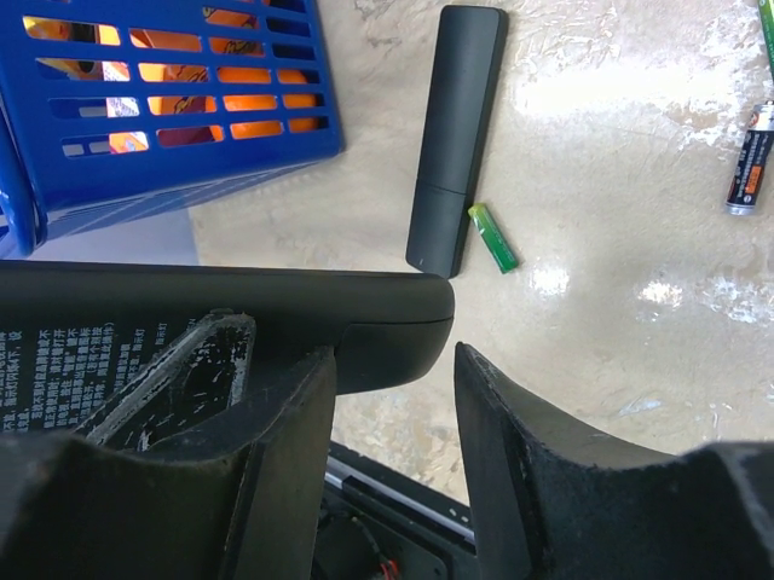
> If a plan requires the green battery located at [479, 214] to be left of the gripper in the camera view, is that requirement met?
No.
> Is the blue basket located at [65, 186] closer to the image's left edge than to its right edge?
Yes.
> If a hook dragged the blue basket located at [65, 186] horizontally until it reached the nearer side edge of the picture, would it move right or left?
Left.
